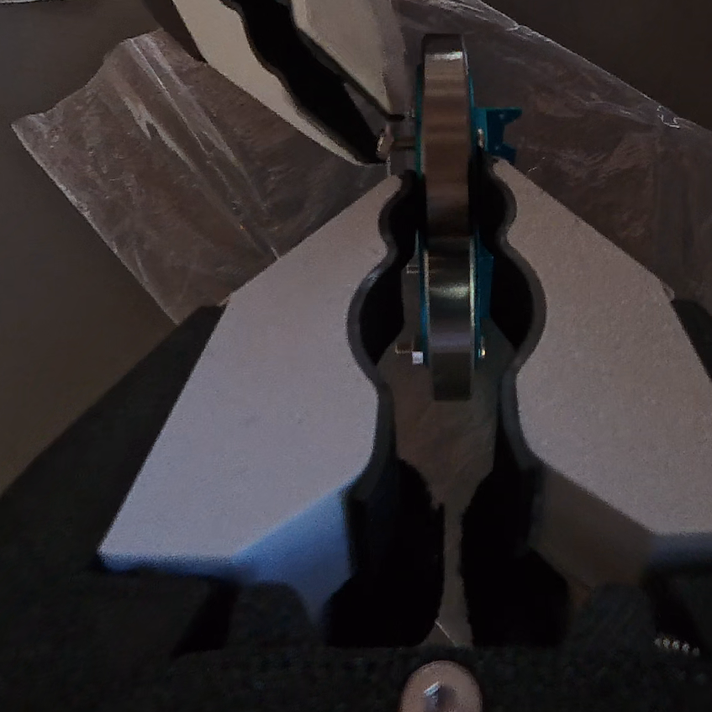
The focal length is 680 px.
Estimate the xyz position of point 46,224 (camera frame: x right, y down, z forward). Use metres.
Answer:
(-0.115, -0.054, 0.272)

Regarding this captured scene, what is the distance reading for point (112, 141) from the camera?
0.28 m

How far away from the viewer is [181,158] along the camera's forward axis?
266mm

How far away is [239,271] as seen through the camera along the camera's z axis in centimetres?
24.2

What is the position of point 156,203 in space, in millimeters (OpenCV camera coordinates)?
(-73, -60, 262)

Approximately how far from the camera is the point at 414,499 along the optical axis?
20.1 centimetres

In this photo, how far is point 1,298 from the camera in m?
0.26

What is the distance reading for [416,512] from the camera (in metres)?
0.20

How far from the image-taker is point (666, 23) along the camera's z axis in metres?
0.23

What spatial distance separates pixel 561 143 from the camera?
0.746 feet

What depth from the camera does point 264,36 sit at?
156 mm
